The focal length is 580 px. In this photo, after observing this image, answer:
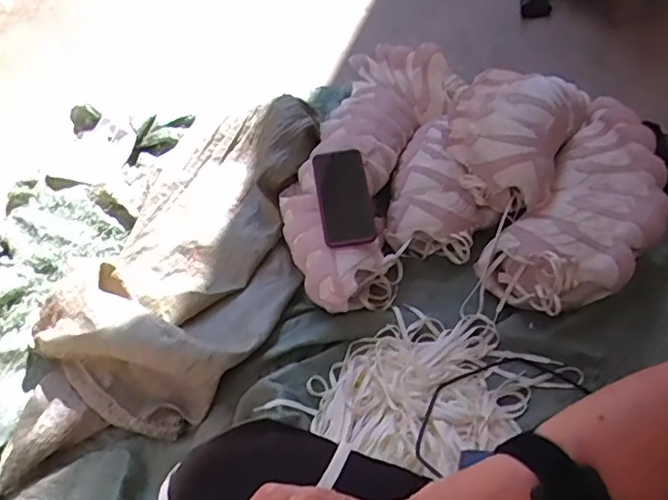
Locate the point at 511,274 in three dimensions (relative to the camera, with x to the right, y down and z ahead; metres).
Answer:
(0.283, 0.039, 0.922)

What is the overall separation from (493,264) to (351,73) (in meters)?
0.517

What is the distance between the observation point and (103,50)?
1.544 metres

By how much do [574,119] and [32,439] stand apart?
1011 millimetres

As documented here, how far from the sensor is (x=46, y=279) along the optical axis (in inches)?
38.75

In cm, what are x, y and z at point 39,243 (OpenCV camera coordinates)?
(-53.2, -1.2, 104.3)

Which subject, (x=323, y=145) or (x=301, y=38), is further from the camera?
(x=301, y=38)

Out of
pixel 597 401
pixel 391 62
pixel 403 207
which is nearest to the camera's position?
pixel 597 401

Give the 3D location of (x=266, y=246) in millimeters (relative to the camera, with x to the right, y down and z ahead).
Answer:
(-115, -6, 987)

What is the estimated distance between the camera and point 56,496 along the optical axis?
30.44 inches

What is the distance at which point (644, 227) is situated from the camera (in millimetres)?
918

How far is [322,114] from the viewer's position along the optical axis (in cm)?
122.1

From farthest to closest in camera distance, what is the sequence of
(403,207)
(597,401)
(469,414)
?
(403,207), (469,414), (597,401)

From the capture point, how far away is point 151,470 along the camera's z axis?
2.619 ft

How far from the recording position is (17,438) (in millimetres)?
807

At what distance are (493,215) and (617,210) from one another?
0.193m

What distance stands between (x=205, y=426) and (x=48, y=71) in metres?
1.025

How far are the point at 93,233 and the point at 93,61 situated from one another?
23.70 inches

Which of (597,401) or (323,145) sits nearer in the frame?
(597,401)

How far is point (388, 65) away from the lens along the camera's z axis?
114.9 centimetres

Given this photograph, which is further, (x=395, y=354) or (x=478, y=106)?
(x=478, y=106)

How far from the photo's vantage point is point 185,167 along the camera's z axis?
1076 millimetres

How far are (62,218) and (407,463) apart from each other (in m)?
0.772
